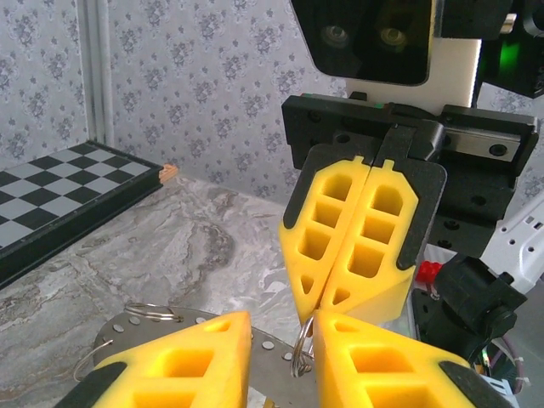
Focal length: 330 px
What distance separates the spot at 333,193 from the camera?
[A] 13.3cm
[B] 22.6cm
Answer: [A]
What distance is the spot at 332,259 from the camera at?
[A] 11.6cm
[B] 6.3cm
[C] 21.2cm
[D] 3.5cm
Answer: [A]
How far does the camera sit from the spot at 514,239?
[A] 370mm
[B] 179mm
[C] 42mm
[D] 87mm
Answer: [A]
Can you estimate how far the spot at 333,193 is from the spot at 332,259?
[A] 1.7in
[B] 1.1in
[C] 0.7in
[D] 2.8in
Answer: [B]
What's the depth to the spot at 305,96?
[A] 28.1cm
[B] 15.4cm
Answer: [B]
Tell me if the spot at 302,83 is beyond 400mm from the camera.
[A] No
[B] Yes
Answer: [B]
